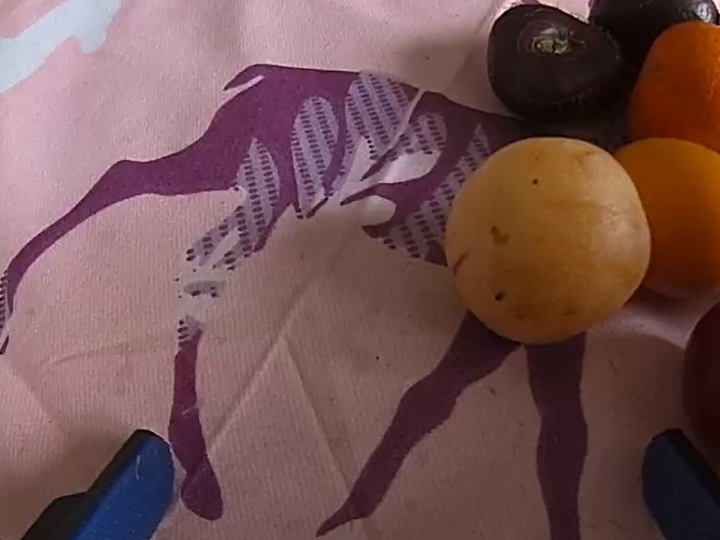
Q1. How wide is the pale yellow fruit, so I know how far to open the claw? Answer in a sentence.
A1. That'd be about 4.1 cm.

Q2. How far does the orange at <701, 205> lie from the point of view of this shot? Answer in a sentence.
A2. It's 11.1 cm away.

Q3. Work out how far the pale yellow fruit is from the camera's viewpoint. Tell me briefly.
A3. Somewhere near 10.1 cm.

